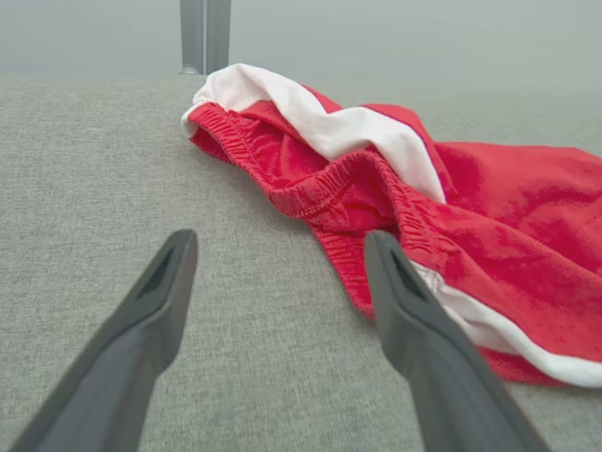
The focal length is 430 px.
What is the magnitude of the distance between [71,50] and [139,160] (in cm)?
48.6

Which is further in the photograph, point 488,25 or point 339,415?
point 488,25

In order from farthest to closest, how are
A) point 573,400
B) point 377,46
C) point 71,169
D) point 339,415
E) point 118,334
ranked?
point 377,46, point 71,169, point 573,400, point 339,415, point 118,334

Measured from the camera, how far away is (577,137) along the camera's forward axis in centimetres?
36.4

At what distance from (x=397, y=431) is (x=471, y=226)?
0.092 meters

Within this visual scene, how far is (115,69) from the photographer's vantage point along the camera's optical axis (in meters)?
0.636

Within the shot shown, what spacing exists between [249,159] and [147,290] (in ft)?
0.496

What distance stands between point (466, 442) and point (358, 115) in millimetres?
172

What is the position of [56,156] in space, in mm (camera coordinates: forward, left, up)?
(236, 144, 41)

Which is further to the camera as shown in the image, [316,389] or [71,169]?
[71,169]

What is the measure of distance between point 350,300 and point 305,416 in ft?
0.187

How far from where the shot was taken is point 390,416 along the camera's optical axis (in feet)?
0.527

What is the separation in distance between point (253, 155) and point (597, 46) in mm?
961

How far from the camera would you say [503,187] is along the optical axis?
210 millimetres

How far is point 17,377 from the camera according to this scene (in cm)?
14.5

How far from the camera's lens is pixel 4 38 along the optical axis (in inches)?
22.05

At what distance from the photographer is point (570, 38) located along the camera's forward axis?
845 millimetres

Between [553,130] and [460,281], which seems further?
[553,130]

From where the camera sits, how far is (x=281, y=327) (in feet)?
0.585

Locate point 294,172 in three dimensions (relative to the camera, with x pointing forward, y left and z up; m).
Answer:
(0.226, 0.004, 0.029)

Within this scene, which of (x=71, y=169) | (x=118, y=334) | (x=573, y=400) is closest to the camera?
(x=118, y=334)

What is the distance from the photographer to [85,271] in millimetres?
182

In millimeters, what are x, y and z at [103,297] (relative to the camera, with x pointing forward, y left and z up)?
(173, 84, -31)
